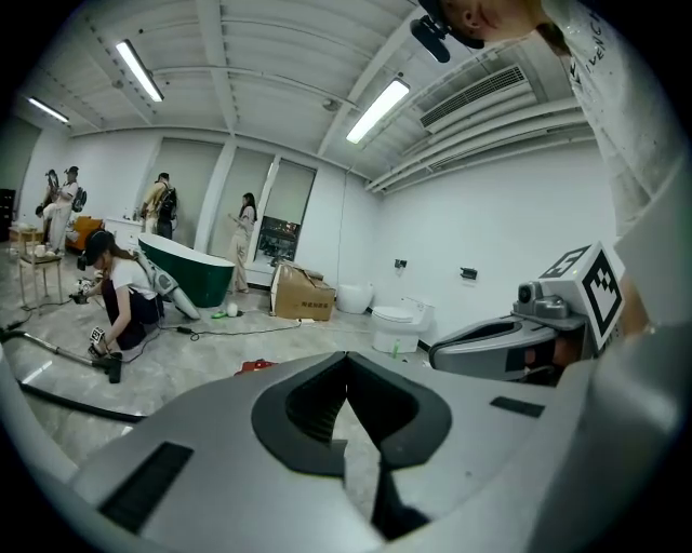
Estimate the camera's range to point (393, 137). Approx. 2.025 m
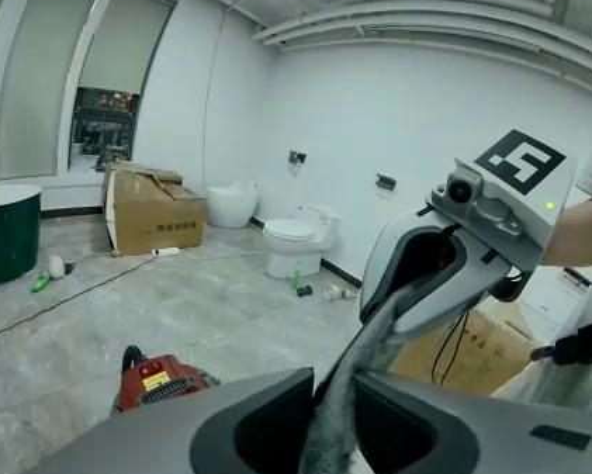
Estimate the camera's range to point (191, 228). Approx. 1.905 m
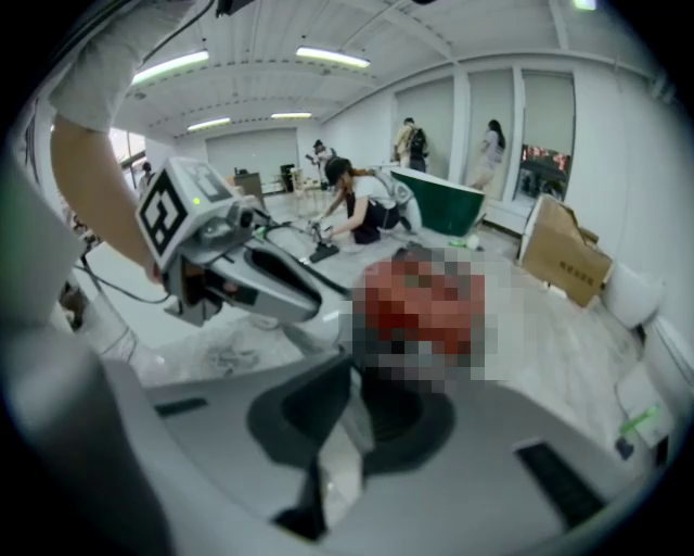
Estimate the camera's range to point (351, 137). Approx. 4.173 m
